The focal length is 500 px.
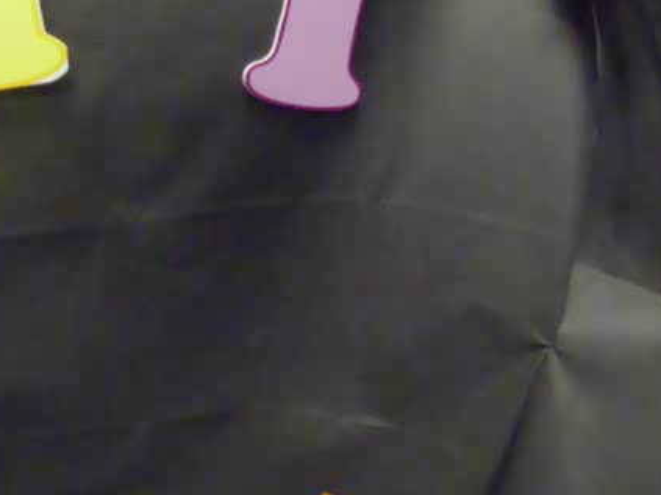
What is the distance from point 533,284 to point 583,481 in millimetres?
293

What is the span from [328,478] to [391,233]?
433 millimetres

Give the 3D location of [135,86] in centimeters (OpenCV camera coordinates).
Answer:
(-17.6, -18.5, 43.9)

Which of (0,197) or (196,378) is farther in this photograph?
(196,378)

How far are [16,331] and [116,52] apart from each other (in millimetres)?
383

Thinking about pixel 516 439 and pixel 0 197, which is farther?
pixel 516 439

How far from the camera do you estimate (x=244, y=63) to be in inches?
18.39

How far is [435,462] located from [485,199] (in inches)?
16.66

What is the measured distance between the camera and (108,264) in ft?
1.669

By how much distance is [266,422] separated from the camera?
2.152 ft

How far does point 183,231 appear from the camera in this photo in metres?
0.524

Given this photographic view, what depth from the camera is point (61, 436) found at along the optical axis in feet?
1.862

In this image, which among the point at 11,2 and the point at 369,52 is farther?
the point at 369,52

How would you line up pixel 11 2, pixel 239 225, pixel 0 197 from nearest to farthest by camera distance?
pixel 11 2
pixel 0 197
pixel 239 225

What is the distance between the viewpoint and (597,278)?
55.2cm

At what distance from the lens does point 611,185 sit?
0.533 meters

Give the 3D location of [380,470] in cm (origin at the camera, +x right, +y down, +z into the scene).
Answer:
(9.2, 37.1, 68.1)

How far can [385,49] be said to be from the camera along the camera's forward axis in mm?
503

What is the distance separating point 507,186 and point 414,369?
29.5 cm

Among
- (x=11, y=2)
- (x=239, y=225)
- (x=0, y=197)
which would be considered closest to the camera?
(x=11, y=2)

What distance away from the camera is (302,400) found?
0.656 m

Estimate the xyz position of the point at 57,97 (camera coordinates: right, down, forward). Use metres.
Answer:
(-0.248, -0.177, 0.414)

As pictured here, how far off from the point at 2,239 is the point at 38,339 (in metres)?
0.152
